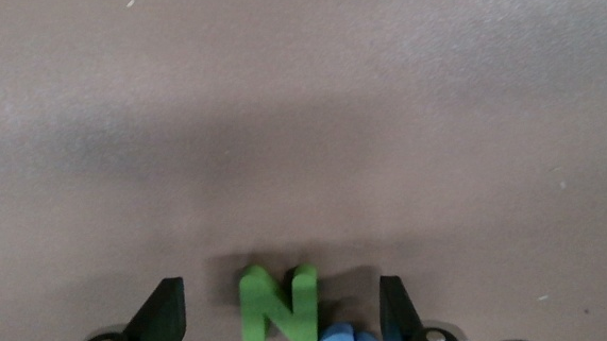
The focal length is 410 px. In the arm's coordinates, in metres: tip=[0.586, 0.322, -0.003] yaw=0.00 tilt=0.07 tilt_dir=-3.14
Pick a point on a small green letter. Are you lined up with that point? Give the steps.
Small green letter: pixel (265, 304)
Where the gripper would land: (281, 290)
Gap right in the picture ≈ -0.005 m
Gap up in the picture ≈ -0.002 m
Picture right, in the arm's axes = (cos(yaw), sin(yaw)) = (cos(0.00), sin(0.00)) = (1.000, 0.000)
Picture up, in the arm's axes = (-sin(yaw), cos(yaw)) = (0.000, 1.000)
Move = gap right × picture right + gap up × picture up = -0.005 × (1.000, 0.000) + (-0.002) × (0.000, 1.000) = (-0.005, -0.002) m
Goal = tip + move = (0.586, 0.322) + (-0.005, -0.002) = (0.581, 0.320) m
Distance to move = √((-0.005)² + (-0.002)²) = 0.005 m
Lined up (within 0.02 m)? 0.005 < 0.02, so yes
